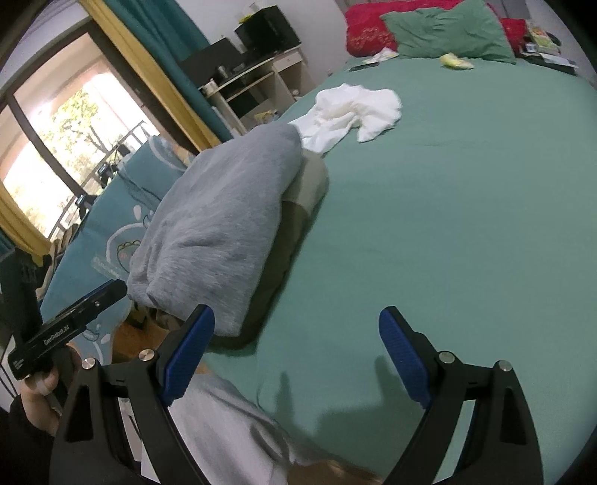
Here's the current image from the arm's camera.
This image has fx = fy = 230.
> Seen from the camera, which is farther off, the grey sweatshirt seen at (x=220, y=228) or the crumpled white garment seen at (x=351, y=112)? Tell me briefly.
The crumpled white garment sits farther back.
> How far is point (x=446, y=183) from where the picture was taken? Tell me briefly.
Looks like 237 mm.
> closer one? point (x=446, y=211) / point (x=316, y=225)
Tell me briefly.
Point (x=446, y=211), it seems.
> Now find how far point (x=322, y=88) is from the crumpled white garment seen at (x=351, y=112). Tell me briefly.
480 mm
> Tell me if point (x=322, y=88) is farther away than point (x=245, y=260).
yep
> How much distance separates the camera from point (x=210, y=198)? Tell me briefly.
About 234 mm from the camera.
